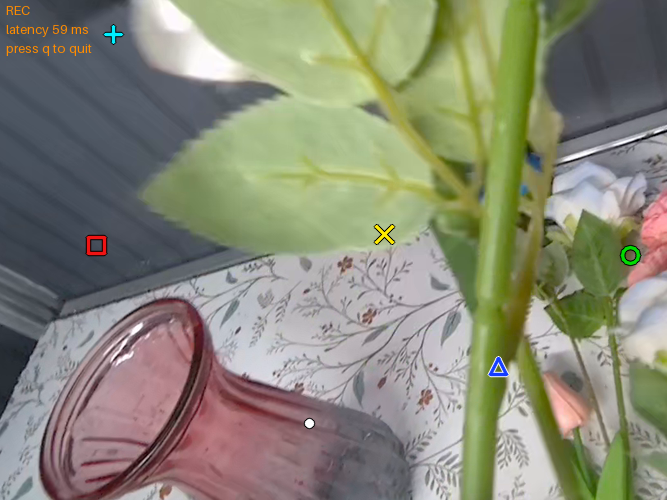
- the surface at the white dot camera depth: 35.6 centimetres.
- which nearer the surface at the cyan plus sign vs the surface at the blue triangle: The surface at the blue triangle.
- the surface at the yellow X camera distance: 10.5 centimetres.
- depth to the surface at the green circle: 39.1 centimetres.
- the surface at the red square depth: 81.5 centimetres.
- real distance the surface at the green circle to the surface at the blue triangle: 37.6 centimetres.
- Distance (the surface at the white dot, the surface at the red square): 54.8 centimetres.
